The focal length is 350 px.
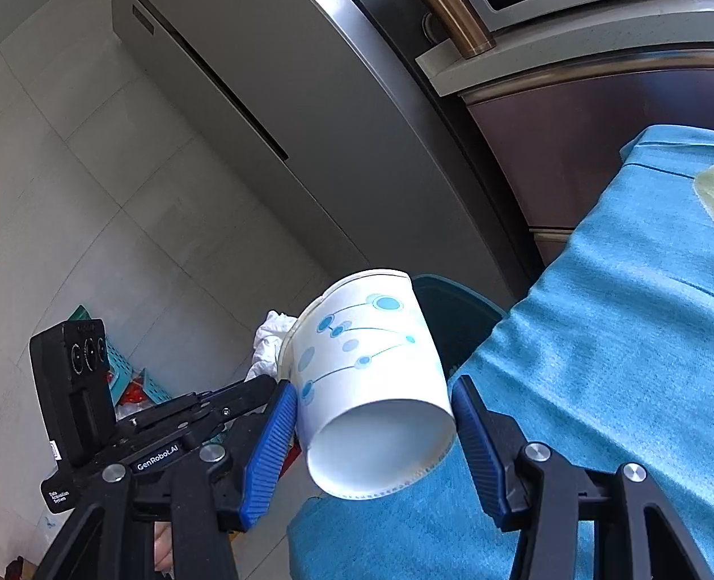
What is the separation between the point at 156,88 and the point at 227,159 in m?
0.462

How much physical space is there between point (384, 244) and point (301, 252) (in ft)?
1.958

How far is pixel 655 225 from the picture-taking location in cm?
15.6

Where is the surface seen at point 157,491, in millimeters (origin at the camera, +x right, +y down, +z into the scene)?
(-50, 49, 66)

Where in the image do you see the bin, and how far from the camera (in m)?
(455, 317), 0.356 m

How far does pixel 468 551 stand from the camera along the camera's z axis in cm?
11.7

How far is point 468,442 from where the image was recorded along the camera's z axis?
9.4 cm

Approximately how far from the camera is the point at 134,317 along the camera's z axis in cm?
114.8

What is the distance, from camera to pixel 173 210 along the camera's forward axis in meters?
1.189

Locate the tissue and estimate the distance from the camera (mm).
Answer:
(271, 339), 228 mm

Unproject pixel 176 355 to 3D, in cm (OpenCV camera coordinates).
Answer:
(-72.6, 25.7, 125.0)

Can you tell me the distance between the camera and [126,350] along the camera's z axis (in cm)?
113.5

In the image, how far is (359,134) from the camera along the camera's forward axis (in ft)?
2.123

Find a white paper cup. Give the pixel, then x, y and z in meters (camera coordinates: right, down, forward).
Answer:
[370, 362], at (0.004, 0.022, 0.106)

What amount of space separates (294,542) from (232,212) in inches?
51.48

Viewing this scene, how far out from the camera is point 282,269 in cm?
144.6

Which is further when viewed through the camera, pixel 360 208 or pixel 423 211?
pixel 360 208

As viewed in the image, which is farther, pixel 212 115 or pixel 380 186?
pixel 212 115

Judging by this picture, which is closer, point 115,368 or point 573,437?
point 573,437

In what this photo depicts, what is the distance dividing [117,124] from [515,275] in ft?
4.769
